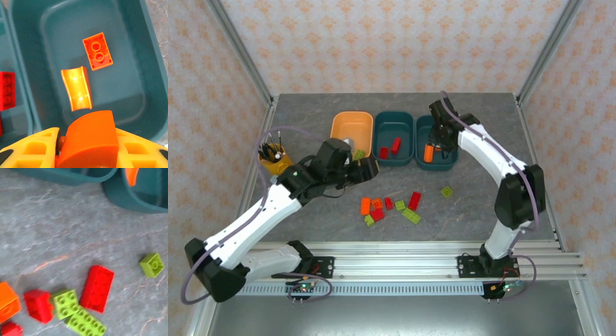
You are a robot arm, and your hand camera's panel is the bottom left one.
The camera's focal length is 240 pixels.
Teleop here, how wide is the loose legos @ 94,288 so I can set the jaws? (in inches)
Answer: 1.5 in
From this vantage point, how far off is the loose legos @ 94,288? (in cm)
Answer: 34.3 cm
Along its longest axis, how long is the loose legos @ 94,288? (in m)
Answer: 0.064 m
